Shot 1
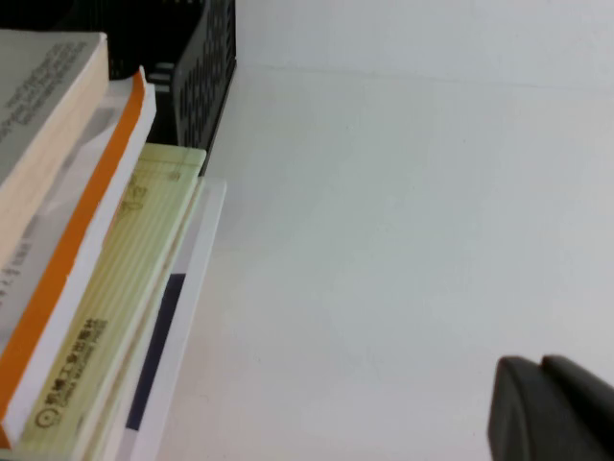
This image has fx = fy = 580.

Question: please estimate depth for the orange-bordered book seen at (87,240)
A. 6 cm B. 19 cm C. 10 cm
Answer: B.

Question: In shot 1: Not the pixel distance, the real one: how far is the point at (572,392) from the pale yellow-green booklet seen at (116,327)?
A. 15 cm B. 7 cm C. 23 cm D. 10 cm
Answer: A.

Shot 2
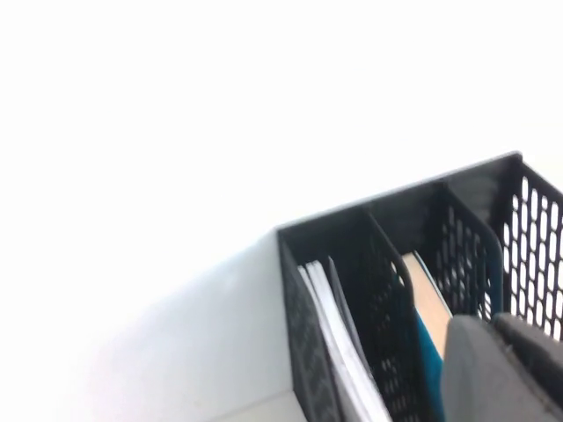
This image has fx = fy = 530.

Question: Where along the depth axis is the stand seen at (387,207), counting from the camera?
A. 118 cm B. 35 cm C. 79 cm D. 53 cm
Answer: D.

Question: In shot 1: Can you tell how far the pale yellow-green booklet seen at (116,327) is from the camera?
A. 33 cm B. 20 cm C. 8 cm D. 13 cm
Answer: B.

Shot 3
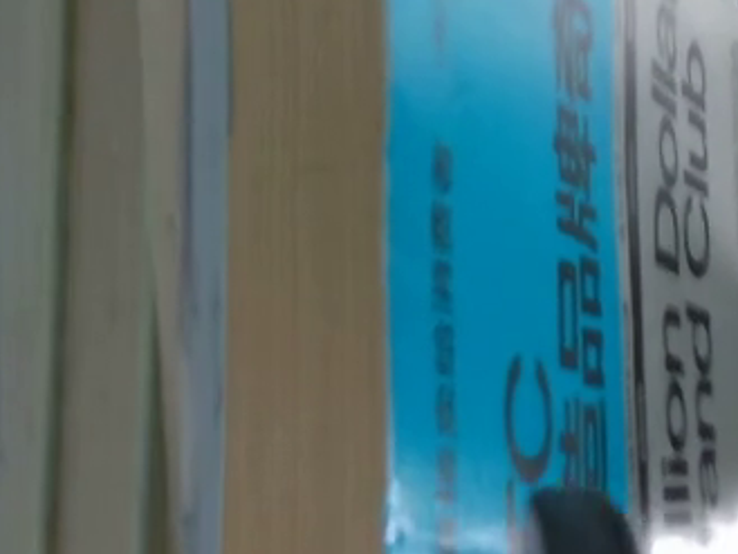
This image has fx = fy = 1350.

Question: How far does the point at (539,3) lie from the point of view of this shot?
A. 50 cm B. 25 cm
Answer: B.

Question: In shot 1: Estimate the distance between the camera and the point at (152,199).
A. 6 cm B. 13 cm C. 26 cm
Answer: C.

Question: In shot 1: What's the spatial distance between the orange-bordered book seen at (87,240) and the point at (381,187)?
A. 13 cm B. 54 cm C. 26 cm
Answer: C.

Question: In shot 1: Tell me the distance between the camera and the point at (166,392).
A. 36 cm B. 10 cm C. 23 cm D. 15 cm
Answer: C.

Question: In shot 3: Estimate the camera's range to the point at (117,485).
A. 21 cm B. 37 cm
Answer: A.

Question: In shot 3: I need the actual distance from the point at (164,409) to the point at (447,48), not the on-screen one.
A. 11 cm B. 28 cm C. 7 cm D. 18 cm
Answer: C.

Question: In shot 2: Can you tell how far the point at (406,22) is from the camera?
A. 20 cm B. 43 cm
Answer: B.

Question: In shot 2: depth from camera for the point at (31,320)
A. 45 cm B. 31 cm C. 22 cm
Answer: A.

